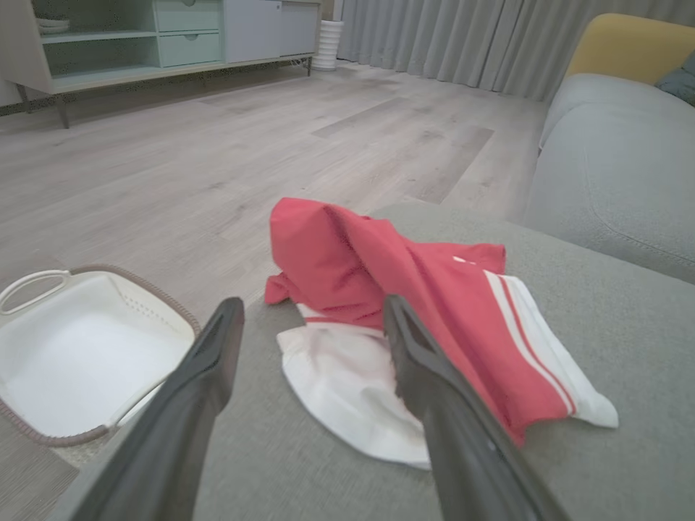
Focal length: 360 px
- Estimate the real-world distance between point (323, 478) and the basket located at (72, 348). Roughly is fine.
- I get 521 mm.
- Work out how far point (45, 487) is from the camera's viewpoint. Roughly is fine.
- 416 mm.
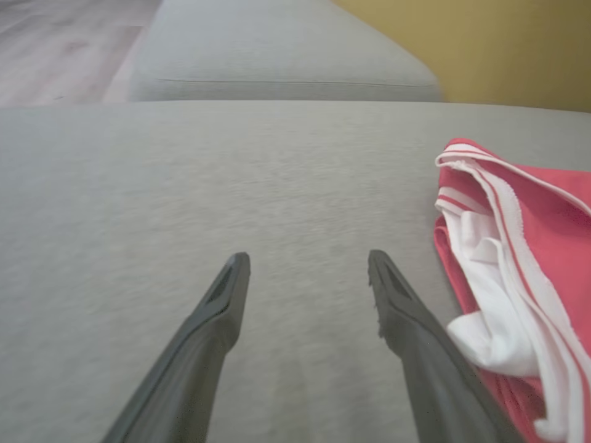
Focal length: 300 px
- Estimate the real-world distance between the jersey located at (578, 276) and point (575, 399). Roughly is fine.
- I get 55 mm.
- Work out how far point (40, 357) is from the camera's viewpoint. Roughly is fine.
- 114 mm.
